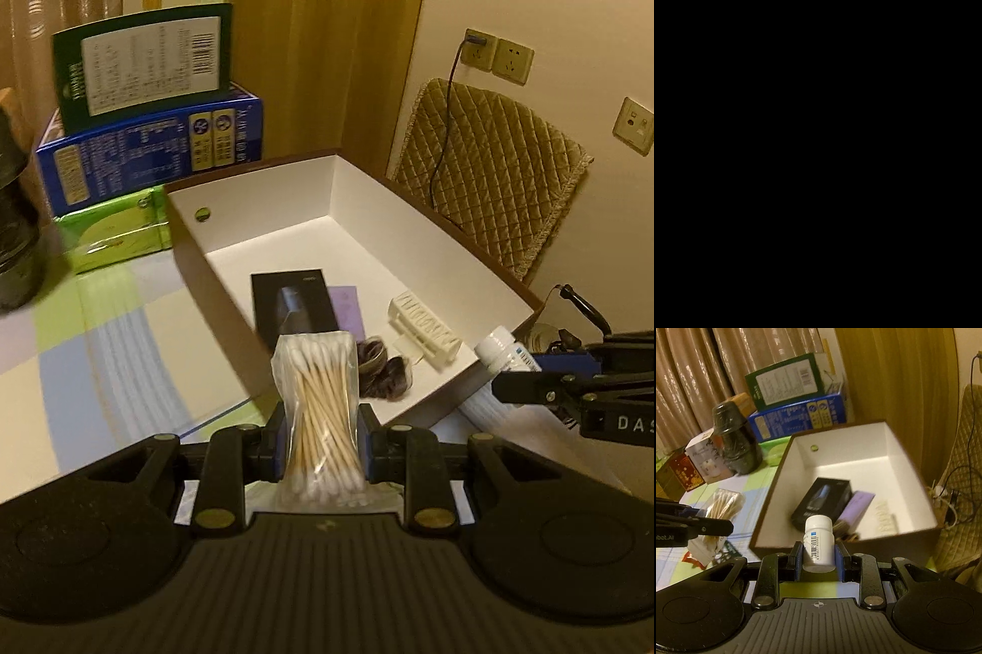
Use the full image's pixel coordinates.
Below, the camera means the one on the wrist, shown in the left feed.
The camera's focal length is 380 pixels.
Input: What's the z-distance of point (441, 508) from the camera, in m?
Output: 0.064 metres.
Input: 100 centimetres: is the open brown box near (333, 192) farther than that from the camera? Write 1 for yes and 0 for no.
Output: 0
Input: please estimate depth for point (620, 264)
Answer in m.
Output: 0.592 metres.
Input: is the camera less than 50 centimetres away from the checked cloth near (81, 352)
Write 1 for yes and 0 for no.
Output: 1
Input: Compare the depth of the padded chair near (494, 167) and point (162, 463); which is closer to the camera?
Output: Point (162, 463).
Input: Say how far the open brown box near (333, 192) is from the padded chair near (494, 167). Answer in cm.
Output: 40.6 centimetres.
